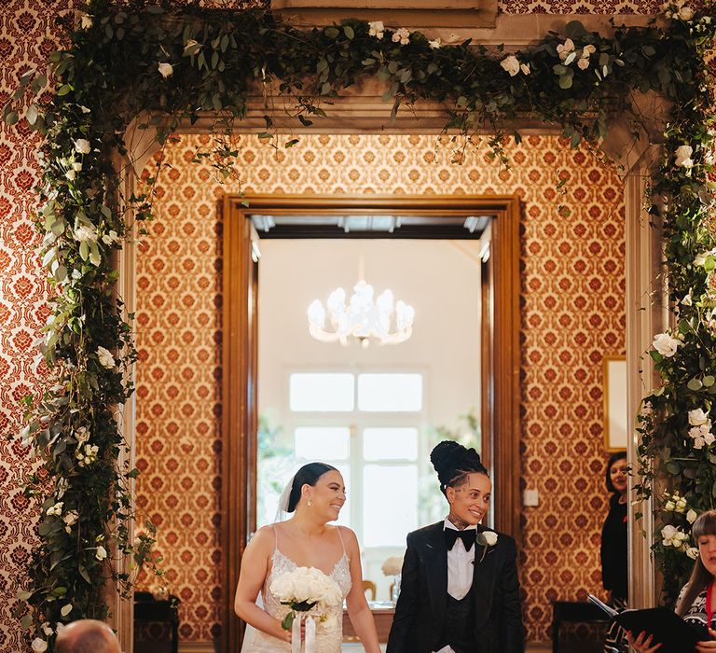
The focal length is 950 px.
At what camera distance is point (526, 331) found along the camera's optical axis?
6.84m

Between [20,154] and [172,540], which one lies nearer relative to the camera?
[20,154]

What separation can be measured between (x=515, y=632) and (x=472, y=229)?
4311mm

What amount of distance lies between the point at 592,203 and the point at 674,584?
3642 mm

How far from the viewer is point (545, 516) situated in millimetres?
6746

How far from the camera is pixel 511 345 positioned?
670 cm

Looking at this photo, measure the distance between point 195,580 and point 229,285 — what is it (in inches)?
82.7

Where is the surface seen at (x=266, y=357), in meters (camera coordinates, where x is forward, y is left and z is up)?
(10.08, 0.98, -0.33)

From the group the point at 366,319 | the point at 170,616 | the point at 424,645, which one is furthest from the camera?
the point at 366,319

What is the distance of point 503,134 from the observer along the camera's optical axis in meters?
4.09

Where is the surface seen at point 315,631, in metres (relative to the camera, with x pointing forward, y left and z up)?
(3.55, 0.16, -1.14)

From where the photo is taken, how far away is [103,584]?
3871mm

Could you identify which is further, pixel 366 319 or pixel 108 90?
pixel 366 319

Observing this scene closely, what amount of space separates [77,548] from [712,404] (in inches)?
103

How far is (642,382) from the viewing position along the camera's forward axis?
161 inches

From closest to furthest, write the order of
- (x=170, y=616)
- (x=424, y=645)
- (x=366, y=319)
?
(x=424, y=645) < (x=170, y=616) < (x=366, y=319)

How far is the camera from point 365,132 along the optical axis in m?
4.29

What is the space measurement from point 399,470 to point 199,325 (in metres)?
3.93

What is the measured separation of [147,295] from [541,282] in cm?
285

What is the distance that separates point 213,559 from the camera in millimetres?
6730

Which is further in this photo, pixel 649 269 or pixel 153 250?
pixel 153 250

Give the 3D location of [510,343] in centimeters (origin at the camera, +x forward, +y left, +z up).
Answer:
(670, -108, -12)

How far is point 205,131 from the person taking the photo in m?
4.18
